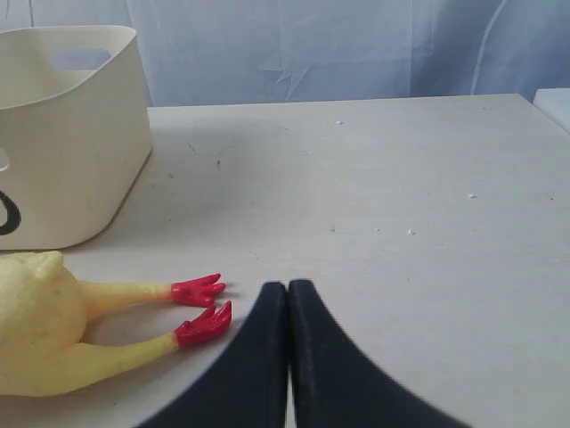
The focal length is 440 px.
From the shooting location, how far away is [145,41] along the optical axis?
73.5 cm

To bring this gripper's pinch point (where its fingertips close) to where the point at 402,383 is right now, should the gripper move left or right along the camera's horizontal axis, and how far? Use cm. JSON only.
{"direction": "right", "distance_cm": 7.7}

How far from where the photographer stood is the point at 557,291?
355 millimetres

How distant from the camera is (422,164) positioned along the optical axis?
516 mm

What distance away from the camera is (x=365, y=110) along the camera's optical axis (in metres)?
0.64

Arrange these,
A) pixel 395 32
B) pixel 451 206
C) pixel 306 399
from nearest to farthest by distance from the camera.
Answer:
pixel 306 399, pixel 451 206, pixel 395 32

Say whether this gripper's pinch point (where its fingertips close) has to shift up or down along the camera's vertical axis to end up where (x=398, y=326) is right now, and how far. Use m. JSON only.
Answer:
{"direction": "down", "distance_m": 0.065}

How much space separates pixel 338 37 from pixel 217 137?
0.940 ft

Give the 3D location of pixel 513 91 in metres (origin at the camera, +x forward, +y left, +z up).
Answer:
(0.766, -0.397, 0.181)

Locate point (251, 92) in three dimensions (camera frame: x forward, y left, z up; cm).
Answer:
(77.7, 5.7, 18.3)

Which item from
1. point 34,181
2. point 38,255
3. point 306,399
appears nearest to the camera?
point 306,399

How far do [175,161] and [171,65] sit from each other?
0.943 feet

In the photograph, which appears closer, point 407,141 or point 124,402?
point 124,402

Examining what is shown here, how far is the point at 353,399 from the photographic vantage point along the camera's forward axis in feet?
0.21

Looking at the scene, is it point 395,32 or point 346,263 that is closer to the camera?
point 346,263

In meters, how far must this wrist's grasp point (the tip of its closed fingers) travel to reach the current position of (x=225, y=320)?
0.22

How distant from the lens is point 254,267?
0.39 metres

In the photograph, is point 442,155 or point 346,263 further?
point 442,155

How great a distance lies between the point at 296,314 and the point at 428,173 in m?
0.44

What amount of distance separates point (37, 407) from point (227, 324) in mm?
132

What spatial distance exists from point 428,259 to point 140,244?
0.27m

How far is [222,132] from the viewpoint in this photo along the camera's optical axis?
1.974 ft

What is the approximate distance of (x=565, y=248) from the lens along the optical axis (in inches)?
15.54

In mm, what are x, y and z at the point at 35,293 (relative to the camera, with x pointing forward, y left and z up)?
(263, 147, -58)

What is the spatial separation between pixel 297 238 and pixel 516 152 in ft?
0.99

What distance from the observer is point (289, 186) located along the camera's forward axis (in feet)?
1.61

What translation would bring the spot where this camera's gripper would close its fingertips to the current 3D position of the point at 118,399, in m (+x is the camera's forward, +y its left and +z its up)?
(0.170, 0.110, -0.099)
